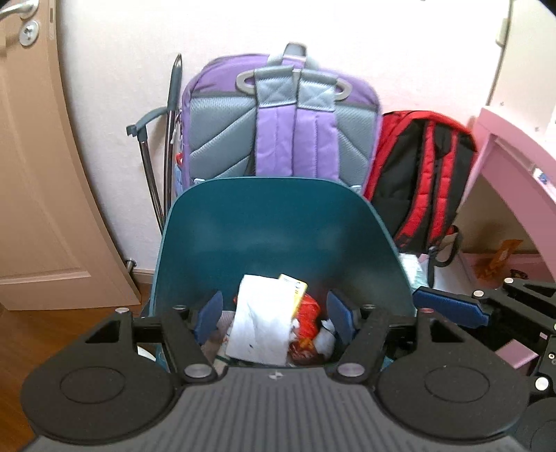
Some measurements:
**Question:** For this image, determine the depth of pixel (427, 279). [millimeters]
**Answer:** 592 millimeters.

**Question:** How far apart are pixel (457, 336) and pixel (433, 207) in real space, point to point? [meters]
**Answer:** 0.538 meters.

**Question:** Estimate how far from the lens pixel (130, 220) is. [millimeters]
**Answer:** 692 millimeters.

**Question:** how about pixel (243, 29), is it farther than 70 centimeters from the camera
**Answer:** No.

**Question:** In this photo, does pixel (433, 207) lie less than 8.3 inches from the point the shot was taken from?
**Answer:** No.

